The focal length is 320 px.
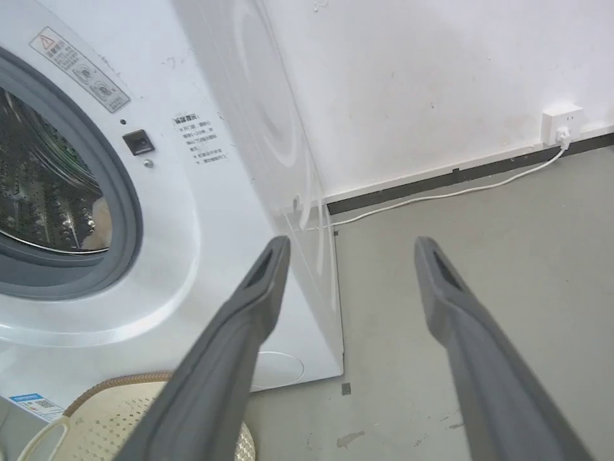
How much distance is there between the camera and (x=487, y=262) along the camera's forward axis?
66.1cm

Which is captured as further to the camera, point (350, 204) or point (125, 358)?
point (350, 204)

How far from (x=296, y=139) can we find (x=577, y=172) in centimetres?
77.3

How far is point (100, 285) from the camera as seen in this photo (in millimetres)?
447

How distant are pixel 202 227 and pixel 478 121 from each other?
78.5 cm

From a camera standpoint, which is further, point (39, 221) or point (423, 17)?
point (423, 17)

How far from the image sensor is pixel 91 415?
1.767 ft

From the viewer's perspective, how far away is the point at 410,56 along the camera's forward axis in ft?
2.370

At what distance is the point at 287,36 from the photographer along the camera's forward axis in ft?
2.367

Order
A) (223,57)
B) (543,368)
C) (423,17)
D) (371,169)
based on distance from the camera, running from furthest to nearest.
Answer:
(371,169) → (423,17) → (543,368) → (223,57)

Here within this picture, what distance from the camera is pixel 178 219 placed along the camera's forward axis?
0.376 metres

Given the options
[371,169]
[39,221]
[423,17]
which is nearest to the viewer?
[39,221]

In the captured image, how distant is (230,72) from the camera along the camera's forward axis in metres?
0.333

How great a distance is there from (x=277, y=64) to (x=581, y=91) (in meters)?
0.802

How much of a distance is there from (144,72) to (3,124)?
0.409 m

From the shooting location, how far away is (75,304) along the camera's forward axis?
1.554 ft

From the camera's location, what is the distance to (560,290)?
21.71 inches

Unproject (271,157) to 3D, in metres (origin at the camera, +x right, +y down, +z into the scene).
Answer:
(-0.046, -0.095, 0.415)

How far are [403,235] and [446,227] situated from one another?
113 mm

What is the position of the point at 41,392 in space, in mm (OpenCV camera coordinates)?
(-468, 287, 586)

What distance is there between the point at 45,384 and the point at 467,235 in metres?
0.898

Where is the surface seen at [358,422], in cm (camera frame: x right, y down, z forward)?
(8.3, 31.5, 50.7)

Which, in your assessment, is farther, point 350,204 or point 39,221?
point 350,204
